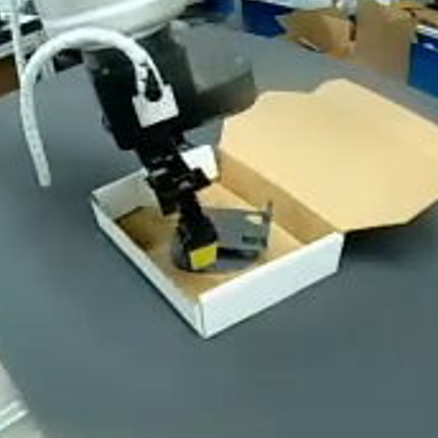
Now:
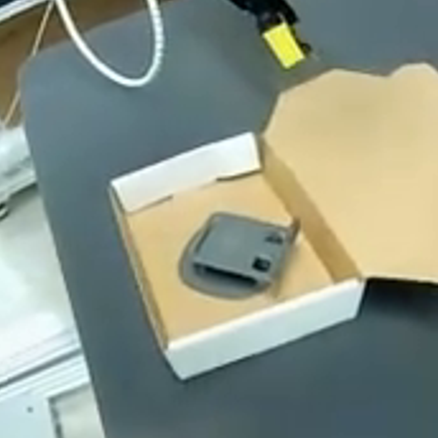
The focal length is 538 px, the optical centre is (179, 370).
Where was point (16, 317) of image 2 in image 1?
out of view
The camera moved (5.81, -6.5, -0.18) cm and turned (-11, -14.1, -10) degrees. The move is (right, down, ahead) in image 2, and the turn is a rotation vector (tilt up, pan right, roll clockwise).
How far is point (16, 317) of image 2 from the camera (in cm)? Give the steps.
In image 1: out of view, so can't triangulate
Estimated depth ~ 148.7 cm
